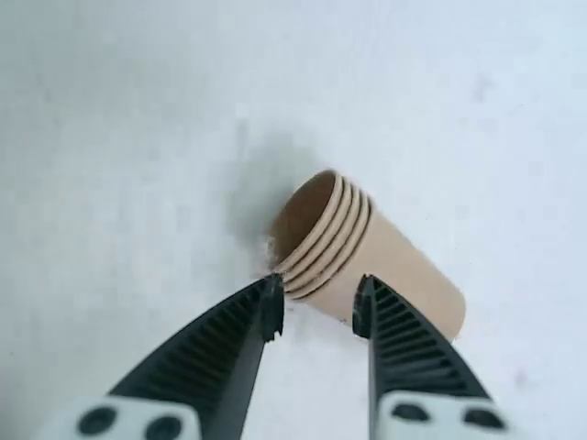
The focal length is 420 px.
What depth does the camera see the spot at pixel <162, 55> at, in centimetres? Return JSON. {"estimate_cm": 24.5}
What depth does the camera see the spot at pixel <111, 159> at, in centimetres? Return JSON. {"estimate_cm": 24.8}
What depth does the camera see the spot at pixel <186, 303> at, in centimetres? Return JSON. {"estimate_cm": 26.9}
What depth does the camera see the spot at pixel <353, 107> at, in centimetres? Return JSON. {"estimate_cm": 26.4}
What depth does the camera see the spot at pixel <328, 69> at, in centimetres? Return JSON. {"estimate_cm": 25.9}
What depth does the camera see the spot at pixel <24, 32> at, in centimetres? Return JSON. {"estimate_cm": 23.3}
